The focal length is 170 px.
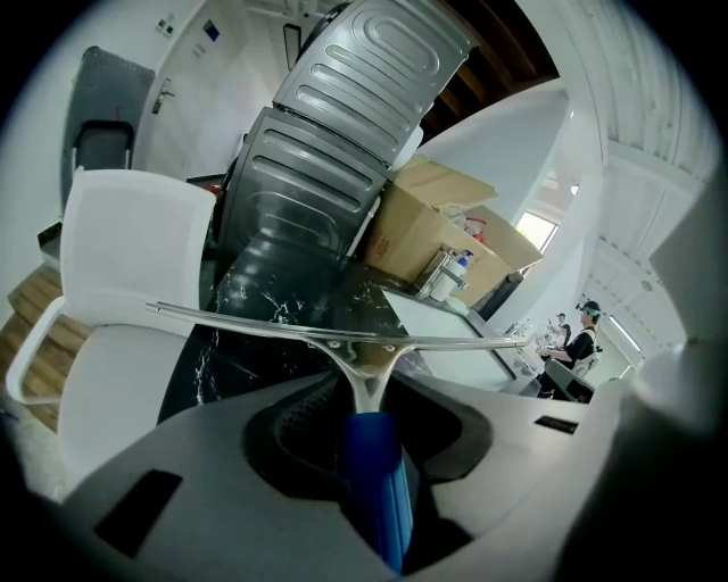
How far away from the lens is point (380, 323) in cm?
27.6

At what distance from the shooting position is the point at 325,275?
1.042ft

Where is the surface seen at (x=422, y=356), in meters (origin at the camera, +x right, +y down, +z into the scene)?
(0.094, 0.107, 0.257)

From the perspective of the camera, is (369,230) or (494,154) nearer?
(369,230)

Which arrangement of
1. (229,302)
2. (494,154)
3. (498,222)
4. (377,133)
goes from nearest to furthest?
1. (229,302)
2. (377,133)
3. (498,222)
4. (494,154)

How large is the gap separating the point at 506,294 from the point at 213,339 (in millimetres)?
2122

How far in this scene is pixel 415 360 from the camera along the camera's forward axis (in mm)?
239

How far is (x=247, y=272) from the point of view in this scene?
20.9cm

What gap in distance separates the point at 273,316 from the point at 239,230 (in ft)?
1.975

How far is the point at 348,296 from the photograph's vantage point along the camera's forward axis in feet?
0.973

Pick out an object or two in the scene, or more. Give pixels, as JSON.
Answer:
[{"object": "handle", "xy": [372, 479]}, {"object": "blade", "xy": [340, 338]}]

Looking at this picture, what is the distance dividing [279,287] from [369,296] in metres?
0.171

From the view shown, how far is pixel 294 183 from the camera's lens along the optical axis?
20.80 inches

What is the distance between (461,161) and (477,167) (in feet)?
0.779

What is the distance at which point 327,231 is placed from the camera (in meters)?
0.672

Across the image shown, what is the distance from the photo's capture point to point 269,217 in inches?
22.60

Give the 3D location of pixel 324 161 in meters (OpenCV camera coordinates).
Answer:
(-0.134, -0.444, 0.511)

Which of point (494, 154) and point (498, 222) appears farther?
point (494, 154)
